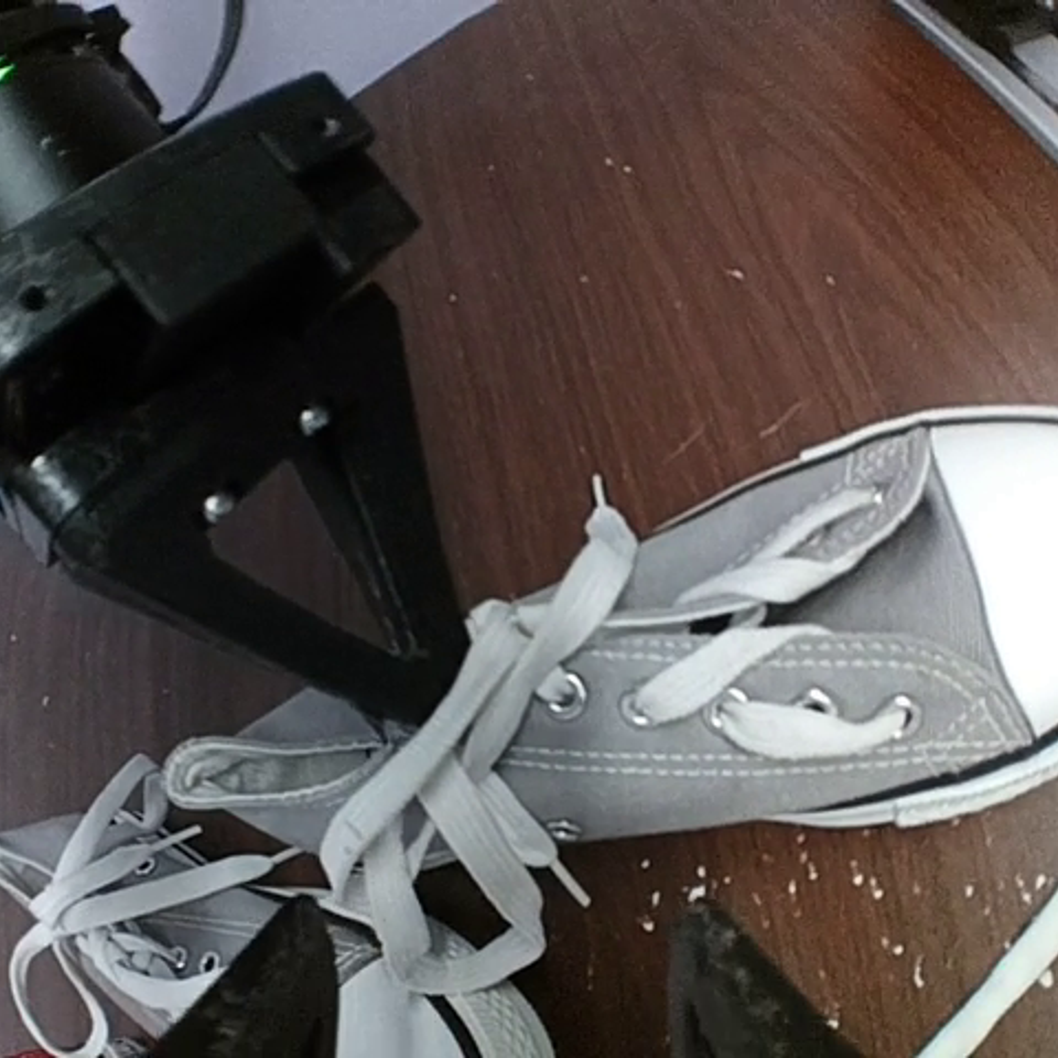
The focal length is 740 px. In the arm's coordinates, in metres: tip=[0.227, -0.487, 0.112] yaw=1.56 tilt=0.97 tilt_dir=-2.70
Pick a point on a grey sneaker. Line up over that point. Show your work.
Grey sneaker: at (920, 618)
Where the gripper would land: (711, 893)
Gap right in the image: about 0.059 m
Gap up in the image: about 0.049 m
Image right, in the arm's axes = (cos(yaw), sin(yaw)) = (cos(1.56), sin(1.56)) = (0.011, 1.000)
Image up, in the arm's axes = (-sin(yaw), cos(yaw)) = (-1.000, 0.011)
Move = gap right * image right + gap up * image up = 0.059 * (0.011, 1.000) + 0.049 * (-1.000, 0.011) = (-0.048, 0.060) m
New position = tip + move = (0.227, -0.487) + (-0.048, 0.060) = (0.179, -0.427) m
Distance to move = sqrt((-0.048)^2 + 0.060^2) = 0.077 m
Lined up already (within 0.02 m)? 0.077 >= 0.02, so no
